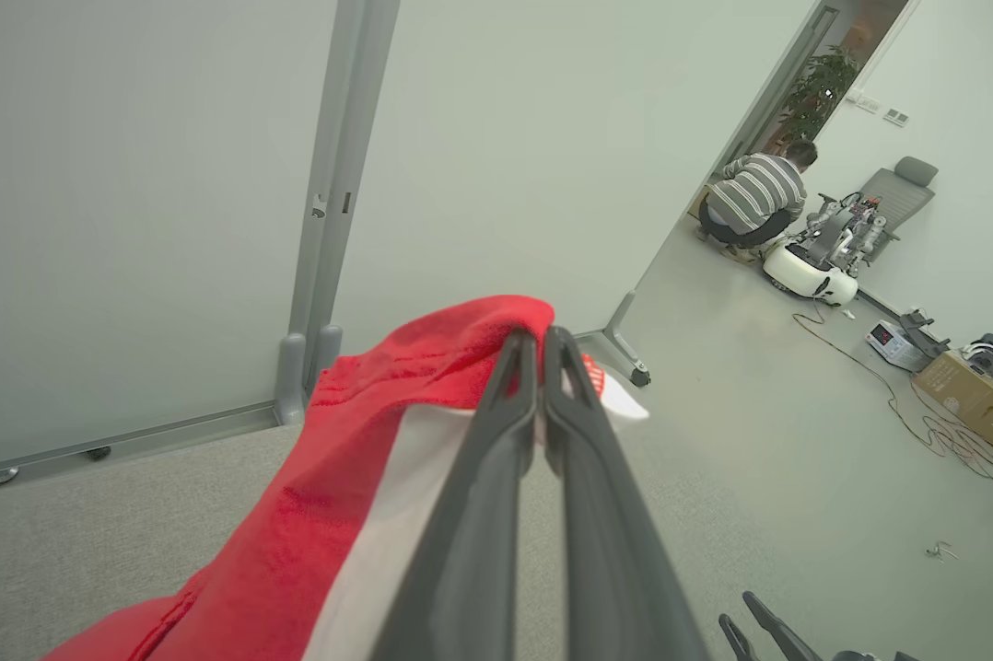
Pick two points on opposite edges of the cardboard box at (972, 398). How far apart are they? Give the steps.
Real size ≈ 23.2 cm
Edges: (958, 418), (988, 377)
Size in the image = √((988 − 958)² + (418 − 377)²) = 51 px
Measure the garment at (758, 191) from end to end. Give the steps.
Real size ≈ 50.0 cm
Edges: (708, 204), (801, 180)
Size in the image = √((801 − 708)² + (204 − 180)²) = 96 px
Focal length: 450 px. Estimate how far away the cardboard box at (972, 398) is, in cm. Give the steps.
Distance = focal length × real size ÷ size in the image = 450 × 23.2 ÷ 51 = 204.7 cm
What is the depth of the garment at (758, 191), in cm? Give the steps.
Distance = focal length × real size ÷ size in the image = 450 × 50.0 ÷ 96 = 234.4 cm
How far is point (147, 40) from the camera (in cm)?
40.3
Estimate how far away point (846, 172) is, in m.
2.99
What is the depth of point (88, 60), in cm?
38.5
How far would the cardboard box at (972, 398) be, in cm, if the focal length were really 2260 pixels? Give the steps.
Distance = focal length × real size ÷ size in the image = 2260 × 23.2 ÷ 51 = 1028.1 cm
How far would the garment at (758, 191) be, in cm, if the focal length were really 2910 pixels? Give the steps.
Distance = focal length × real size ÷ size in the image = 2910 × 50.0 ÷ 96 = 1515.6 cm
